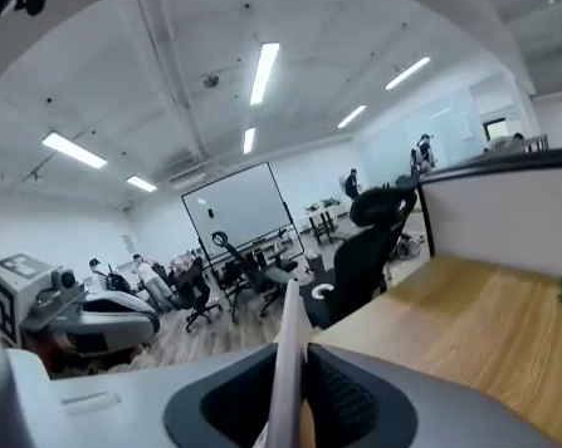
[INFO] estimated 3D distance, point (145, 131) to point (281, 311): 4.10 m.
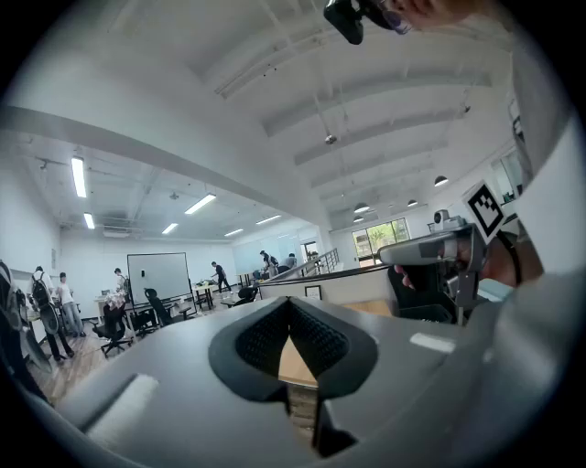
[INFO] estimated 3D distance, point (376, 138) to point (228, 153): 4.05 m.
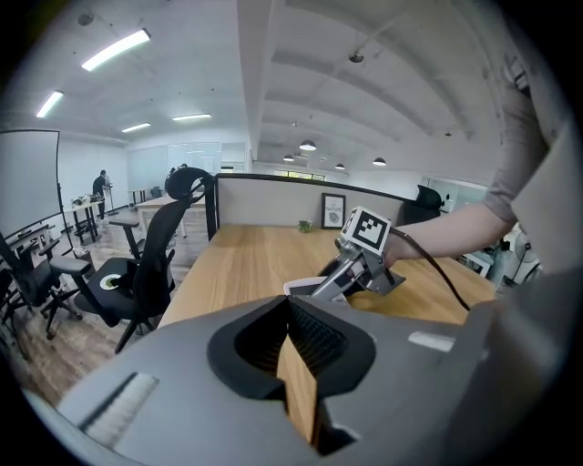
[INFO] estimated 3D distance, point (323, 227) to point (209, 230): 0.69 m.
